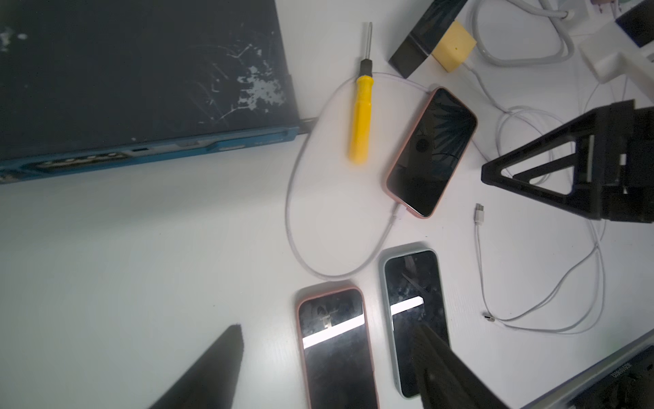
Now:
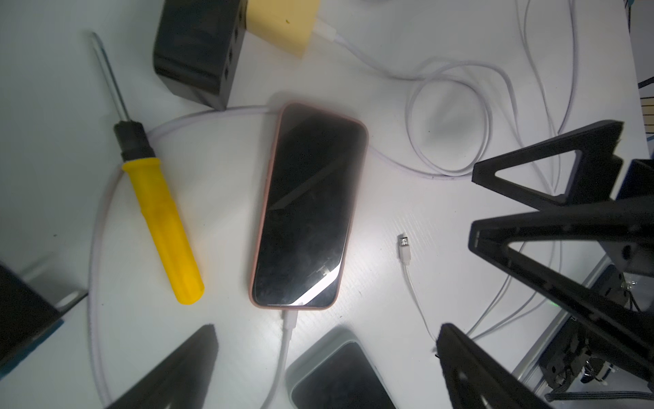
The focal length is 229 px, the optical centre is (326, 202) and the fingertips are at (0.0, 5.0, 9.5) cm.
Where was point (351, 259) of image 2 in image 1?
[444, 199]
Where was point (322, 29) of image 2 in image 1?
[467, 61]
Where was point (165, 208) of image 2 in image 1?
[368, 104]
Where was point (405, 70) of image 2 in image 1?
[502, 104]
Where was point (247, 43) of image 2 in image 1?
[426, 56]
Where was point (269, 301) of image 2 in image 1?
[393, 191]
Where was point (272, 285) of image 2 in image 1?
[399, 181]
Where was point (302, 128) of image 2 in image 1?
[443, 105]
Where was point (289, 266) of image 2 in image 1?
[411, 176]
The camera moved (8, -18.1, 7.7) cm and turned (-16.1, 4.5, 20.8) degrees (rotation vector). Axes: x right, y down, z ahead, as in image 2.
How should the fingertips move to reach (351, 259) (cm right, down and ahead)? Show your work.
Match in image 1: (444, 199)
Lens distortion: small
Without the rotation = (444, 199) rotated by (16.1, -4.5, -20.8) degrees = (409, 94)
Shift in y = 94 - 259 = -165 px
Pixels from centre = 94 - 202 = -108 px
Depth = (focal length * move down - pixels from centre * move ahead) / shift = (229 * (-18.1) - (-108) * 7.7) / (-165) = (-4144.9 - (-831.6)) / (-165) = -3313.3 / (-165) = 20.1 cm
Right of the camera ≈ 2.2 cm
Down from the camera ≈ 4.6 cm
From the fingertips = (right, down, depth) - fingertips = (2.2, 4.6, 20.1) - (0.0, 5.0, 9.5) = (2.2, -0.4, 10.6) cm
Is that point where the fingertips would close? no
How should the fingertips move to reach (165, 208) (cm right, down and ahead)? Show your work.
Match in image 1: (368, 104)
Lens distortion: small
Without the rotation = (368, 104) rotated by (16.1, -4.5, -20.8) degrees = (299, 10)
Shift in y = 10 - 208 = -198 px
Pixels from centre = 10 - 202 = -192 px
Depth = (focal length * move down - pixels from centre * move ahead) / shift = (229 * (-18.1) - (-192) * 7.7) / (-198) = (-4144.9 - (-1478.4)) / (-198) = -2666.5 / (-198) = 13.5 cm
Right of the camera = (x - centre x) * depth / focal length = (165 - 326) * 13.5 / 229 = -9.5 cm
Down from the camera = (y - centre y) * depth / focal length = (208 - 202) * 13.5 / 229 = 0.4 cm
From the fingertips = (right, down, depth) - fingertips = (-9.5, 0.4, 13.5) - (0.0, 5.0, 9.5) = (-9.5, -4.6, 4.0) cm
Is that point where the fingertips would close? no
